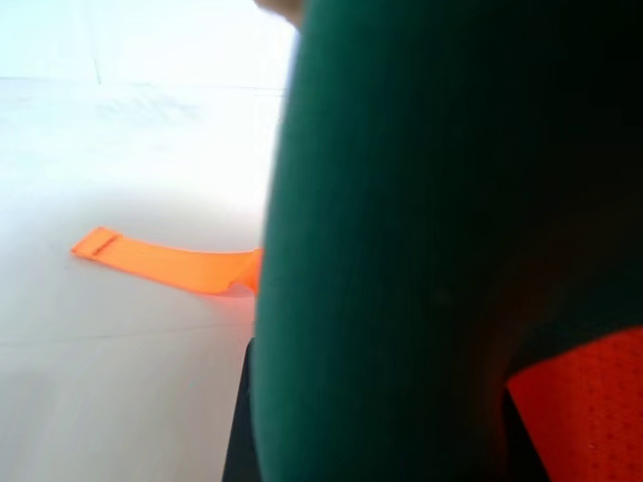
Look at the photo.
Operator: Guess how far the surface at (470, 252) is from the lens. Report lengths in inches. Leave out the unit.
Robot: 2.4
Operator: What's the range from the camera to the surface at (300, 361) in inches? Leave out the unit.
Robot: 2.5
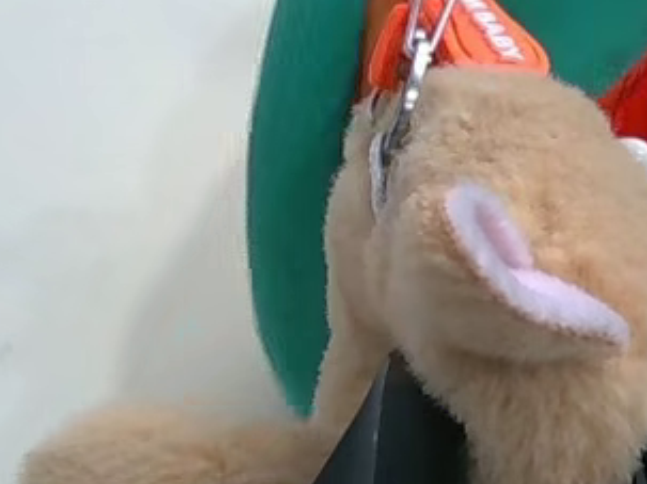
Operator: Guess how far the surface at (524, 450) is from the lens. Report lengths in inches. Leave out the unit.
Robot: 2.5
Operator: What's the range from the camera to the surface at (485, 71) in inches? Leave out the unit.
Robot: 3.3
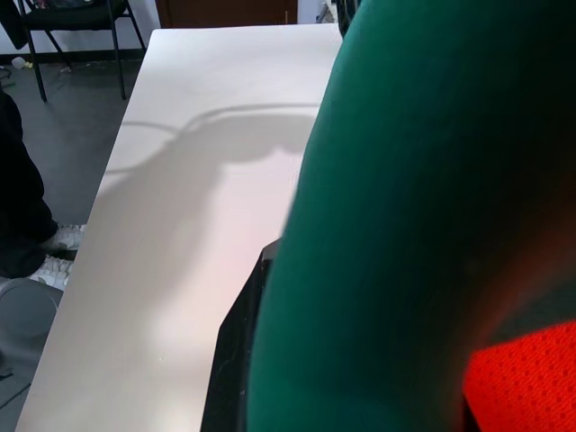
Operator: Guess how far the surface at (211, 285) is from the lens. Report lengths in inches. Leave out the unit.
Robot: 8.5
Operator: What's the range from the camera to the surface at (463, 376) in inches? Leave out the unit.
Robot: 2.8
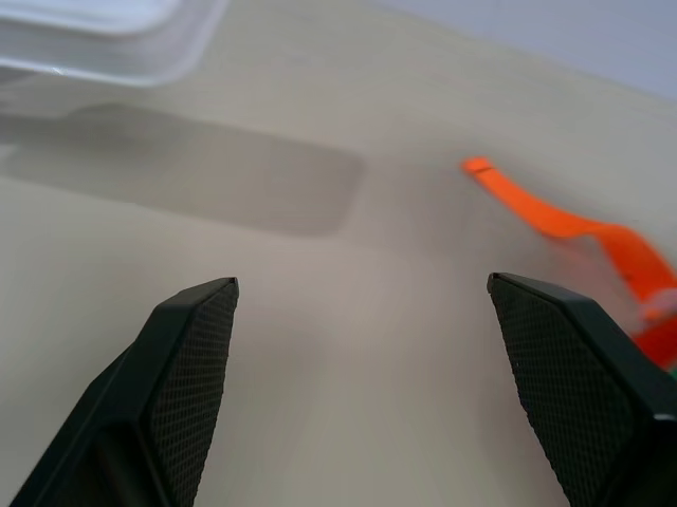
Operator: Guess how far the surface at (560, 386) is from the lens. Report lengths in inches. Leave out the unit.
Robot: 2.8
Operator: What's the range from the camera to the surface at (113, 431) in inches? Leave out the unit.
Robot: 2.2
